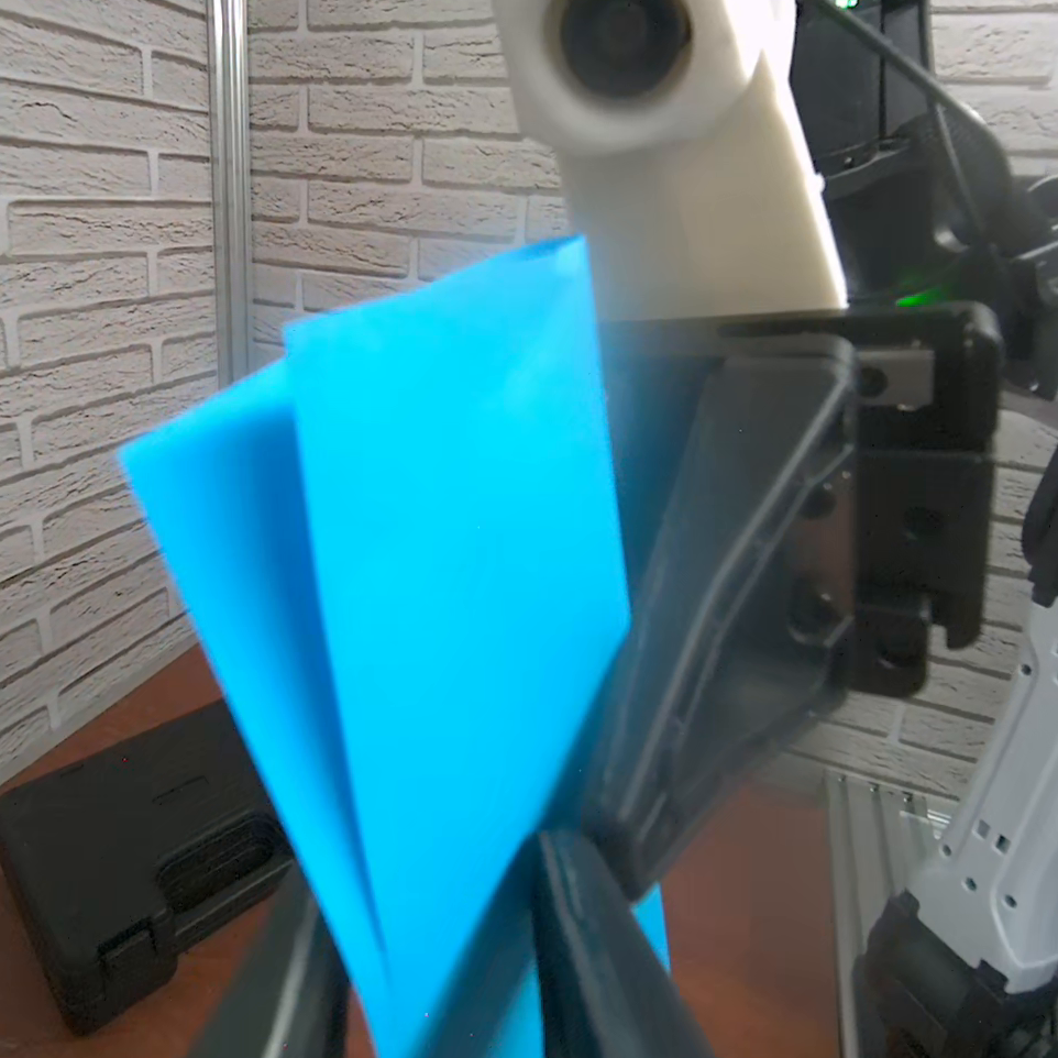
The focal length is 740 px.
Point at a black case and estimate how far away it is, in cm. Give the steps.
Location: (142, 842)
Edge pixels: (97, 754), (183, 949)
Size in pixels = sqrt((183 - 97)^2 + (949 - 754)^2) = 213 px
Physical size: about 16.9 cm
Depth = focal length * physical size / size in pixels = 740 * 16.9 / 213 = 58.7 cm
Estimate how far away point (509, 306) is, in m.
0.083
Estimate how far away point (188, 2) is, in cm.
80.0
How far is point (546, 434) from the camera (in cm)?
8.7
